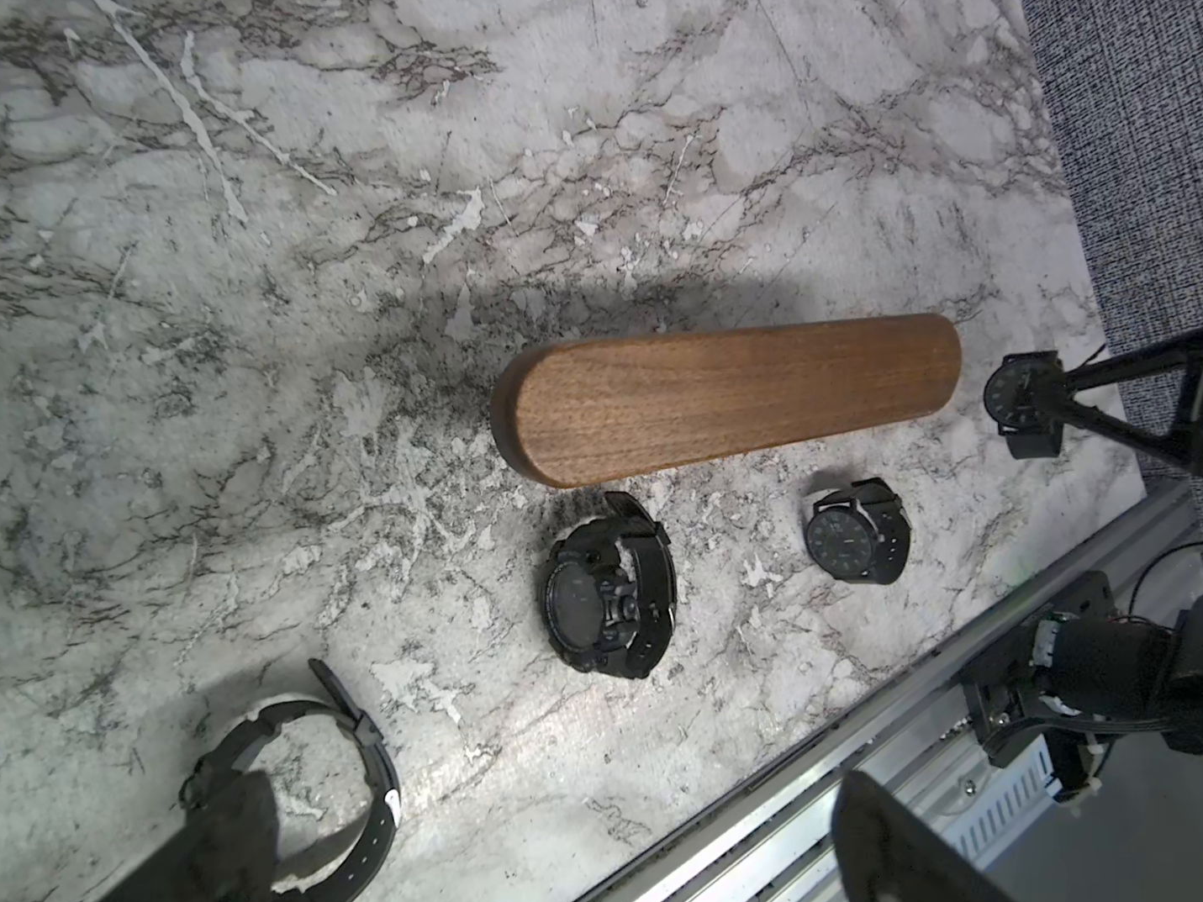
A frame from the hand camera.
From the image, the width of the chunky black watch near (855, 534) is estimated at 65 mm.
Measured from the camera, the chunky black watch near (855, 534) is 320 mm away.
